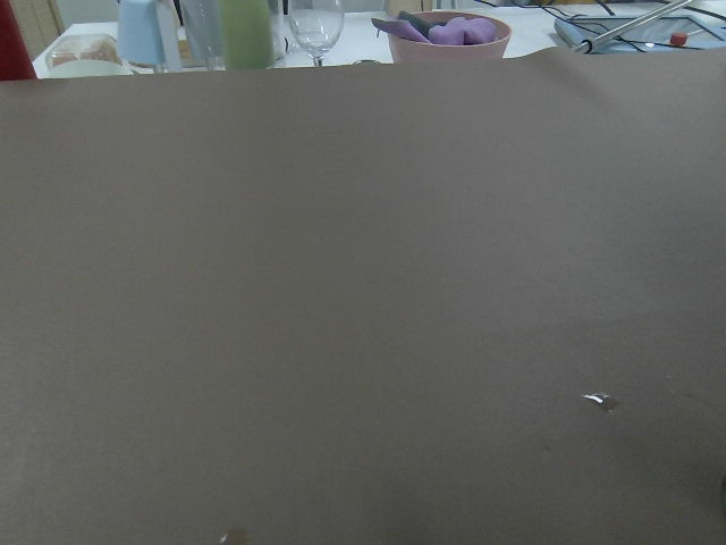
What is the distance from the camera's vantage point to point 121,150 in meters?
0.493

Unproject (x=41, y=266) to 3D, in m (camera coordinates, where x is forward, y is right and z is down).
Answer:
(0.364, -0.222, -0.006)

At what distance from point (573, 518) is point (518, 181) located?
0.295 metres

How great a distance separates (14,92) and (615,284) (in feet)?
2.148

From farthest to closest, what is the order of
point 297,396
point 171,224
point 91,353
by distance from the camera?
point 171,224 > point 91,353 > point 297,396

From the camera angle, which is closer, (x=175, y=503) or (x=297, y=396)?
(x=175, y=503)

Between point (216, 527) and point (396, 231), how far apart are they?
23.9cm

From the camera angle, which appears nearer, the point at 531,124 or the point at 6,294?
the point at 6,294

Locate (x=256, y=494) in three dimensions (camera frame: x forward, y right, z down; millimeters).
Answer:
(241, -49, 100)

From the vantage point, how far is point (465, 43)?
0.792 meters

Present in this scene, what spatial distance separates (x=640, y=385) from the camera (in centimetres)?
29.0

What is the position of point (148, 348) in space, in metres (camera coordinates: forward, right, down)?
(0.308, -0.126, 0.042)

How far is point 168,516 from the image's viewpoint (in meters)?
0.233

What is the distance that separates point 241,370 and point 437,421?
0.365ft

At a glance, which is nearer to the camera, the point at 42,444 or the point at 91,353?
the point at 42,444

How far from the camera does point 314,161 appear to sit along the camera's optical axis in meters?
0.479

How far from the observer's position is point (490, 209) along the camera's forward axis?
0.422 m

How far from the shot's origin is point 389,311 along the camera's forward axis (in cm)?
33.3

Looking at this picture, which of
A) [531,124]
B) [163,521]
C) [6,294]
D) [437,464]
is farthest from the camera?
[531,124]

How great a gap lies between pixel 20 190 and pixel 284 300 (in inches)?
10.58

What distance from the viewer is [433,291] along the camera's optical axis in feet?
1.139

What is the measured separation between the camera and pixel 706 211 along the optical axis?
42.3 cm

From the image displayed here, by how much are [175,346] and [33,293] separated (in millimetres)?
114
